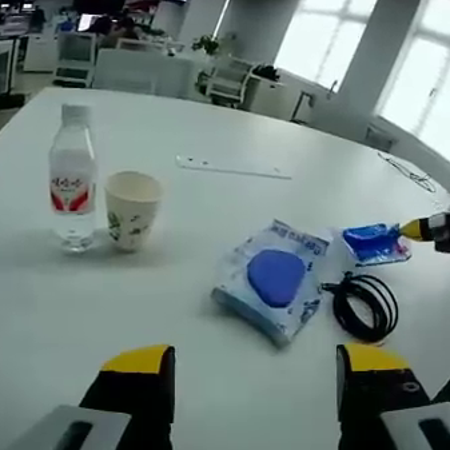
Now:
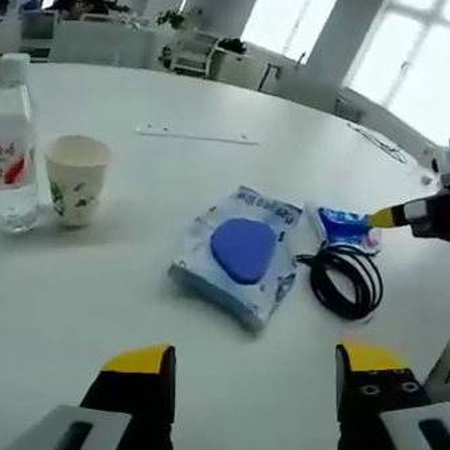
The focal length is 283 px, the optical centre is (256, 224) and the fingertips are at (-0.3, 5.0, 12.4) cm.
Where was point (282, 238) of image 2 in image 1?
[310, 268]
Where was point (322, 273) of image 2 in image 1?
[344, 300]
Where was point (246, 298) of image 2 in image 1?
[276, 319]
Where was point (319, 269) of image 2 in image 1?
[342, 296]
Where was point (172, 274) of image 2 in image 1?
[214, 296]
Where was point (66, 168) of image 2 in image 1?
[124, 202]
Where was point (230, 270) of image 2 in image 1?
[263, 295]
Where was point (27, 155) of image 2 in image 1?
[90, 188]
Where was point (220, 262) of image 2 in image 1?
[255, 287]
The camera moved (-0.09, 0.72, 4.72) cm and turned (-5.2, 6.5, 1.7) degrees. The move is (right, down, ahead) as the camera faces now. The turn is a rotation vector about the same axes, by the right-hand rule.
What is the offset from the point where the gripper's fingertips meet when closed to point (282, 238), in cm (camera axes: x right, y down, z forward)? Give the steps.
Match in image 1: (310, 268)
Lens distortion: small
Corrected for the turn = (310, 268) rotated by (5.2, -6.5, -1.7) degrees = (278, 240)
Shift in x = 278 - 282 = -4 px, too small to triangulate
Depth by eye ~ 36.9 cm
Right of the camera = (x - centre x) * depth / focal length = (282 - 256) * 36.9 / 283 = 3.4 cm
Down from the camera = (y - centre y) * depth / focal length = (238 - 224) * 36.9 / 283 = 1.8 cm
Offset = (right, down, depth) - fingertips = (3.4, 1.8, 36.9) - (-0.3, 5.0, 12.4) = (3.7, -3.2, 24.5) cm
Between the fingers? no
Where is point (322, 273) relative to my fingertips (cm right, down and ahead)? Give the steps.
Match in image 1: (344, 300)
Lens distortion: too large to triangulate
Depth by eye ~ 32.9 cm
Right of the camera ~ 7.8 cm
Down from the camera ~ 5.8 cm
Offset = (right, down, depth) - fingertips = (7.8, 5.8, 32.9) - (-0.3, 5.0, 12.4) = (8.1, 0.8, 20.5) cm
Between the fingers? no
